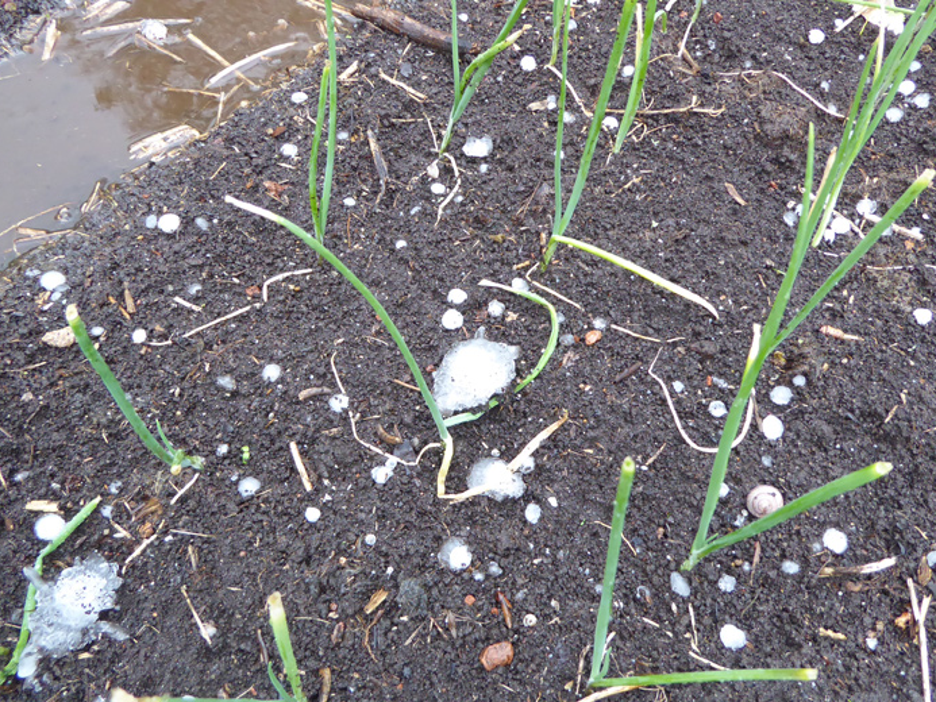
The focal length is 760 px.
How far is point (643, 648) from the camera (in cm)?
27.6
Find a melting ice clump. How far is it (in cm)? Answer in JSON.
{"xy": [70, 610], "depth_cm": 27.7}
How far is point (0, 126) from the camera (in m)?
0.388
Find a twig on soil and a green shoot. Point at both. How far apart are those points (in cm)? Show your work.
Twig on soil: at (923, 641), depth ≈ 27.7 cm
Green shoot: at (382, 319), depth ≈ 25.8 cm
Gap across the image ≈ 22.6 cm
Depth gap = 27.7 - 25.8 = 1.9 cm
Distance = sqrt(gap across the image^2 + depth gap^2) = sqrt(22.6^2 + 1.9^2) = 22.7 cm
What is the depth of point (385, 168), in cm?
36.6
